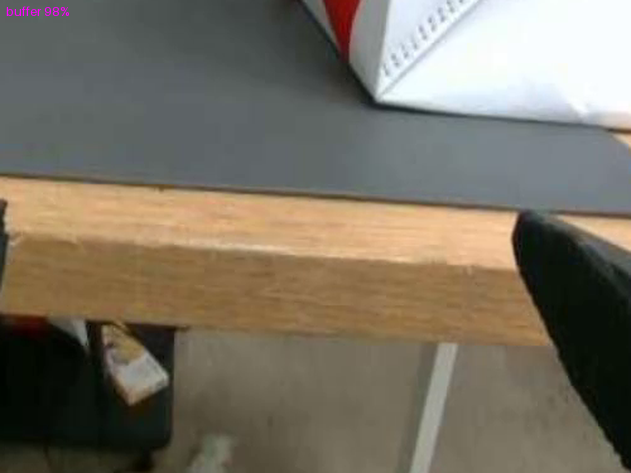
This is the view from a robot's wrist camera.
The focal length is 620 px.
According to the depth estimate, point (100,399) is 1194mm from the camera.
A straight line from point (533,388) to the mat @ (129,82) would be 1458mm long.
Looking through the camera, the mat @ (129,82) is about 285mm away.
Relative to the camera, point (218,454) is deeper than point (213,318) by 1016mm.
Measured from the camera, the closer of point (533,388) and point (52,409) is point (52,409).
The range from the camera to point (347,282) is 195mm.
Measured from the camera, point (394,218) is 216mm away.
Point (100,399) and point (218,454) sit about 253mm from each other.
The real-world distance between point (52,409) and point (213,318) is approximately 1098mm.
